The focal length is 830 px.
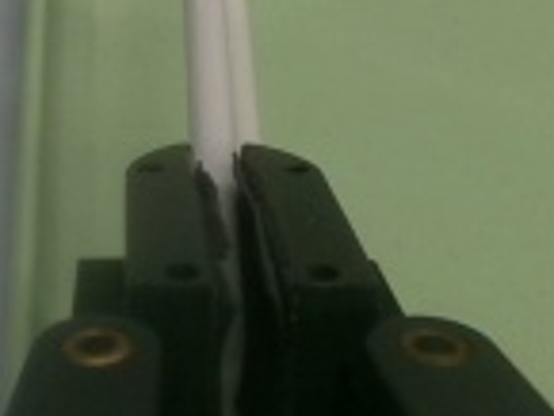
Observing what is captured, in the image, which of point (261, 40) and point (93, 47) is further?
point (261, 40)

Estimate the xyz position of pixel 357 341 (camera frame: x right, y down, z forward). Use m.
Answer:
(0.007, 0.011, 0.074)

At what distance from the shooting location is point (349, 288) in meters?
0.07

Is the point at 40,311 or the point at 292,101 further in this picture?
the point at 292,101

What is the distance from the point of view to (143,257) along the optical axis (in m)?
0.08

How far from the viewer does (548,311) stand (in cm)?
18.3

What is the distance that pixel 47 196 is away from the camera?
0.14 meters

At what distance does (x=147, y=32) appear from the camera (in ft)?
0.54

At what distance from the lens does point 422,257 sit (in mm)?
173

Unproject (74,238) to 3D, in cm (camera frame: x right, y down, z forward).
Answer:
(-3.4, 0.5, 13.4)

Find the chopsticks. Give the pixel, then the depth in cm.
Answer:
(208,51), 11.5 cm

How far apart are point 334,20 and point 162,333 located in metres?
0.13

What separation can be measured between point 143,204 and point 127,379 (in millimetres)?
27

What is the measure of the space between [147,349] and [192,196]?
0.03m

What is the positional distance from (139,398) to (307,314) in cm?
1.8

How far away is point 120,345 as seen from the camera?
0.07 m

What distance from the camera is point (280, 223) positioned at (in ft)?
0.27

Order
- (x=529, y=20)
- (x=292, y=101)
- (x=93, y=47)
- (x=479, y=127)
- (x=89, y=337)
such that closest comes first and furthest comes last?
(x=89, y=337), (x=93, y=47), (x=292, y=101), (x=479, y=127), (x=529, y=20)
